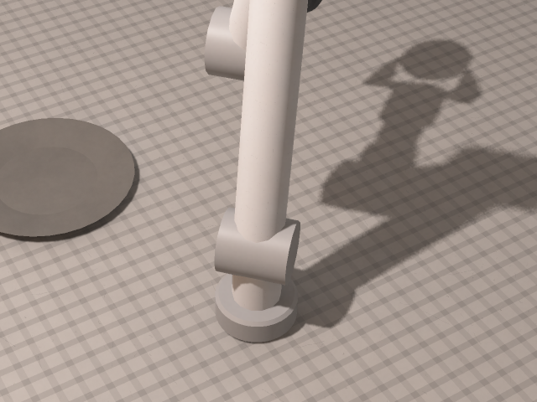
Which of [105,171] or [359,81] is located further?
[359,81]

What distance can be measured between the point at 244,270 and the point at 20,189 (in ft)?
1.261

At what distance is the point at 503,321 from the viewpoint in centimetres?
122.8

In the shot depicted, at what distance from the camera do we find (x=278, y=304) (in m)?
1.191

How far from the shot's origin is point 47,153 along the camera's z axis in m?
1.414

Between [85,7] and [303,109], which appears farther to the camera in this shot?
[85,7]

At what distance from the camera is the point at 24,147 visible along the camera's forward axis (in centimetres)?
141.8

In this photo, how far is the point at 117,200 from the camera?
1337 millimetres

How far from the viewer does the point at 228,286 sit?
3.966 feet

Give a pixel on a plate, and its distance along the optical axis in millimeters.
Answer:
(59, 176), 1382 millimeters

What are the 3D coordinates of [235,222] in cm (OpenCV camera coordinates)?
(-3.5, 2.3, 112.6)

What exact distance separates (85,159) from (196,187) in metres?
0.157

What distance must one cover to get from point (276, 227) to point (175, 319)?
0.621 ft

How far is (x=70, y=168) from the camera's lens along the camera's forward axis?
139.3 cm

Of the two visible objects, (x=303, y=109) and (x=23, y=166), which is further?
(x=303, y=109)

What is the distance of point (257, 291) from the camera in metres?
1.161

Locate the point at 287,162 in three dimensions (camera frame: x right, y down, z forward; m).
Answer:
(0.019, -0.040, 1.076)

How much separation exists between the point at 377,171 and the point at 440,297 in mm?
230
